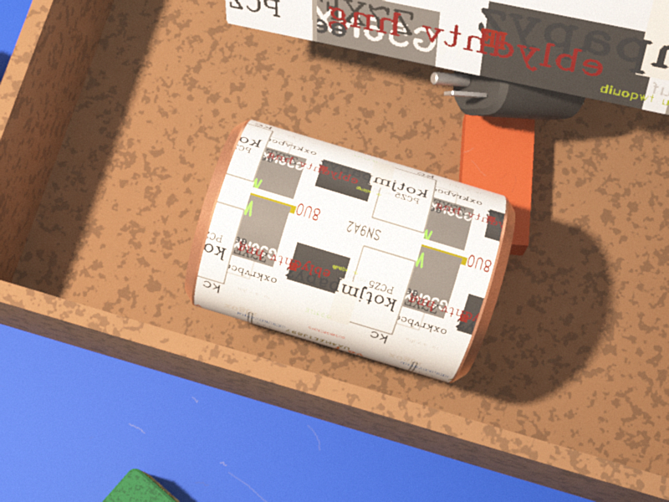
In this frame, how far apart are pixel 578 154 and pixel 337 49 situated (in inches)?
4.47

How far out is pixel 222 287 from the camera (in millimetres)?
467

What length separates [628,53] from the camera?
457mm

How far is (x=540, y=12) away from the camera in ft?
1.50

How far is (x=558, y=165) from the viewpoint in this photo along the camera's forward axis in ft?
1.81

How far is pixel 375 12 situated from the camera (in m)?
0.48

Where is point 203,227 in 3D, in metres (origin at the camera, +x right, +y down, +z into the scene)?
(-0.046, -0.008, 0.458)

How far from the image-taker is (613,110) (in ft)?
1.83

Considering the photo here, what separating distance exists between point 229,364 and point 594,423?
0.16m

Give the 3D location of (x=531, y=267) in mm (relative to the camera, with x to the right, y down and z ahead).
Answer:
(82, 7, 541)

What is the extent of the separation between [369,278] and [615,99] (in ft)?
0.37

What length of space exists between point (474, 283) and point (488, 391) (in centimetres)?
8.7

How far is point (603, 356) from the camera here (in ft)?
1.75

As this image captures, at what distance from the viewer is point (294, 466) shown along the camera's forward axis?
0.53m

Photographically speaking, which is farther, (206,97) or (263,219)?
(206,97)

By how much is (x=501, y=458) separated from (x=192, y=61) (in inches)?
8.66

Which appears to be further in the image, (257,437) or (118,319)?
(257,437)

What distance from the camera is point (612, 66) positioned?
46.3 cm

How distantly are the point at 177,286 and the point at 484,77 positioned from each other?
153 mm

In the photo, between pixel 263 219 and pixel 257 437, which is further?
pixel 257 437

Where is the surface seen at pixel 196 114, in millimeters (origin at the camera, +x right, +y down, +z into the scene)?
(-59, -59, 558)
